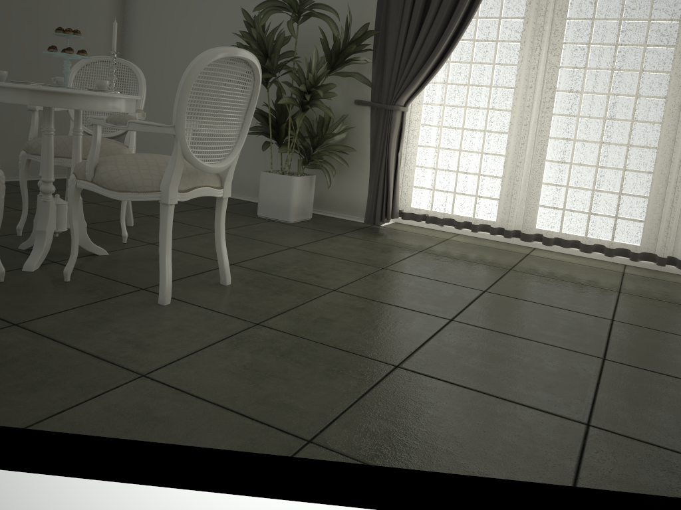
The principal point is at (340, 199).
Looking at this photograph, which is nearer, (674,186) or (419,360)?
(419,360)

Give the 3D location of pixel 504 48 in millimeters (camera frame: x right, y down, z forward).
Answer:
(1131, -1042, 4050)

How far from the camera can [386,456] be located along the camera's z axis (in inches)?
57.8

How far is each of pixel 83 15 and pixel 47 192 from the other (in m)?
3.35

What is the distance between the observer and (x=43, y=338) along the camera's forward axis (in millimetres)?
1958

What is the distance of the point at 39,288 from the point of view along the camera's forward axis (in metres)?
2.44

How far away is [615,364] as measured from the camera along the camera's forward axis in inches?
87.8

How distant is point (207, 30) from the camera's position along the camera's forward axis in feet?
17.6

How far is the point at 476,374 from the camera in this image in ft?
6.60

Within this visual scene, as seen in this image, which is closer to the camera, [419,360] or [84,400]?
[84,400]

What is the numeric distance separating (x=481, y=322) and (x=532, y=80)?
207cm

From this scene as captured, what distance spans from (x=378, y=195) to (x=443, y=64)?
1039 mm

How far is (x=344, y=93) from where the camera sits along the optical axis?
4759 mm

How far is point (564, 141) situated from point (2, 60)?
4.45m

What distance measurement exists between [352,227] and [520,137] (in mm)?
1388

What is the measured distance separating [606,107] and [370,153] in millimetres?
1678

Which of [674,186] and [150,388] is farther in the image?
[674,186]

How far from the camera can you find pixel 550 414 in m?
1.78

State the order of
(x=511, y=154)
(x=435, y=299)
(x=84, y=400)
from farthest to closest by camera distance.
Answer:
(x=511, y=154) → (x=435, y=299) → (x=84, y=400)

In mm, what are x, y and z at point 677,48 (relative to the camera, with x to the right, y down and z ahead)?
(2051, -923, 3574)

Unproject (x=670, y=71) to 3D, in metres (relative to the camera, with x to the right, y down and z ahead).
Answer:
(2.02, -0.79, 3.59)

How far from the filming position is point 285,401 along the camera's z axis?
66.8 inches

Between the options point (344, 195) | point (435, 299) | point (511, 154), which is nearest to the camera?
point (435, 299)
